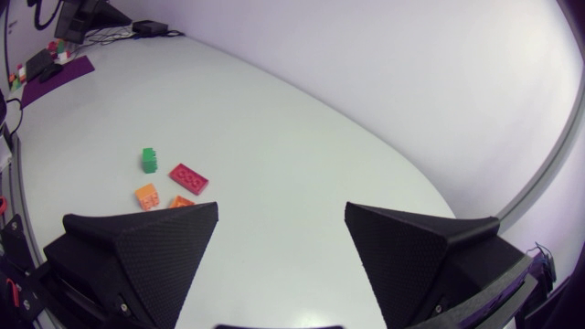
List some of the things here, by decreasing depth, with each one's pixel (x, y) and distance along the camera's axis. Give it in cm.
- black power adapter: [143, 28]; 75.8 cm
- red toy brick: [182, 175]; 32.2 cm
- green toy brick: [149, 158]; 29.2 cm
- orange toy brick: [178, 201]; 27.6 cm
- orange toy brick: [147, 196]; 24.7 cm

